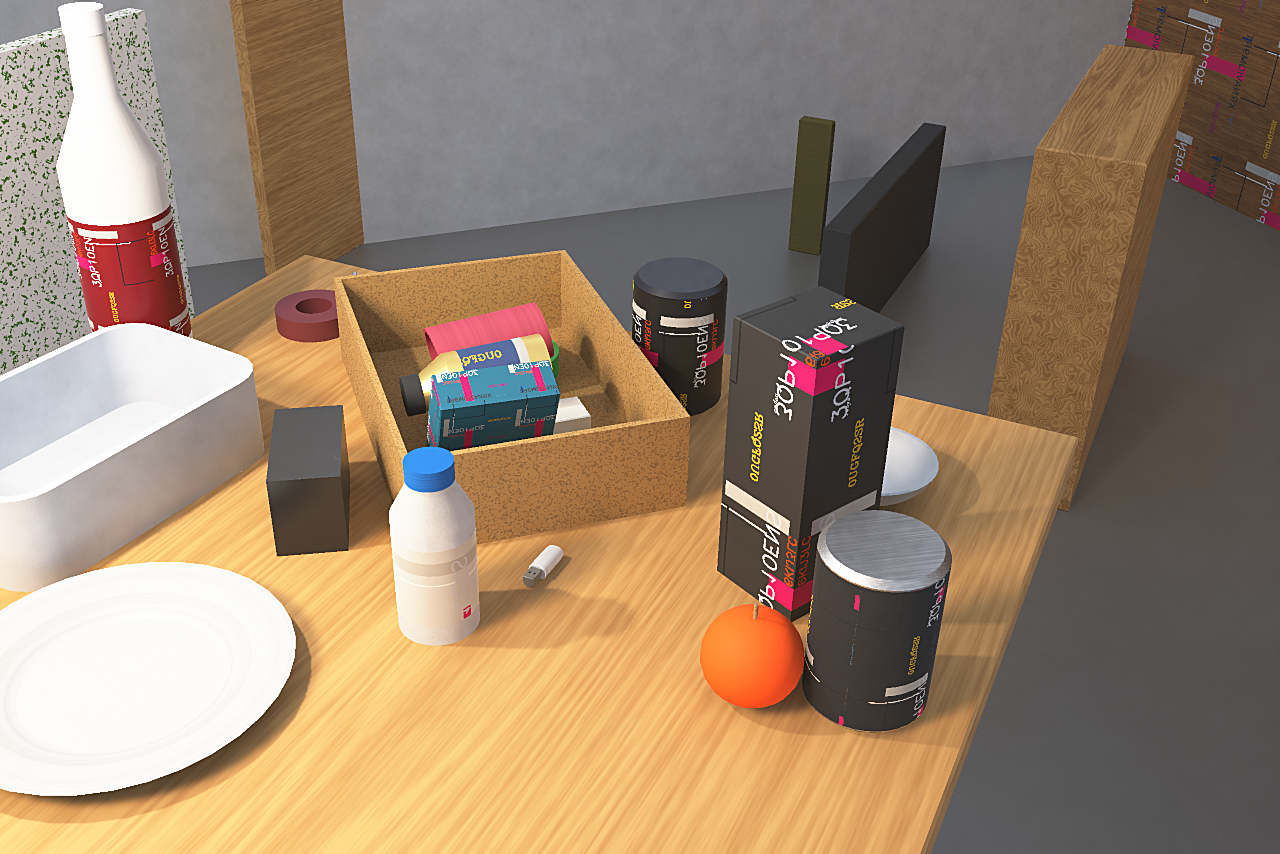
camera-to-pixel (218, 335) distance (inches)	46.1
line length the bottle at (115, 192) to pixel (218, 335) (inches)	8.2
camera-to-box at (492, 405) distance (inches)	35.4
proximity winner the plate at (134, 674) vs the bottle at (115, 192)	plate
